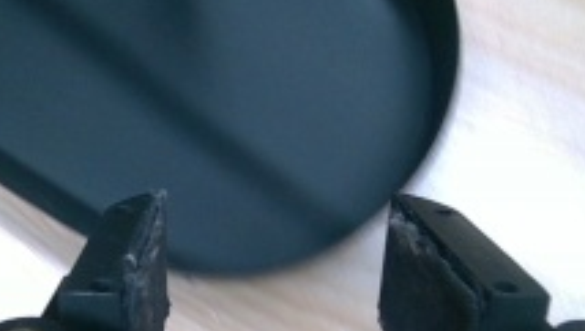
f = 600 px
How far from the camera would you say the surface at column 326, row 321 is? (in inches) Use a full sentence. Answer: Relative to the camera, the surface at column 326, row 321 sits at a depth of 8.0 inches.
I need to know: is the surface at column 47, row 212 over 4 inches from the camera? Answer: yes
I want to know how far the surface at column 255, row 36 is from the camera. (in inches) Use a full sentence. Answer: The surface at column 255, row 36 sits 9.0 inches from the camera.
